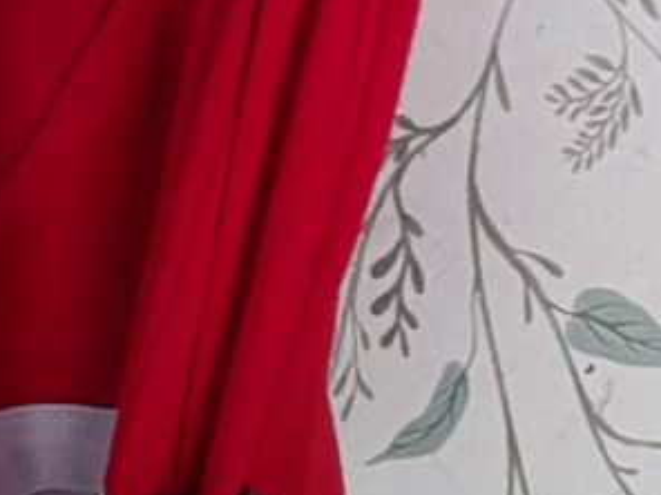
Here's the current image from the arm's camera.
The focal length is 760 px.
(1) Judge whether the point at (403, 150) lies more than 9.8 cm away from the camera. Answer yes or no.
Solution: yes
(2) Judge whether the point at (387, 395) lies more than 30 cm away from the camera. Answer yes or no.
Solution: no
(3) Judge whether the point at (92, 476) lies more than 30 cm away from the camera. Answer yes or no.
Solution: no
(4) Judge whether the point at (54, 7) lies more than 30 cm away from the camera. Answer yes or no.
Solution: no
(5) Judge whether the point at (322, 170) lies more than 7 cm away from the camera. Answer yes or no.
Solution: yes
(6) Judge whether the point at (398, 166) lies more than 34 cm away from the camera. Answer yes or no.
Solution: no
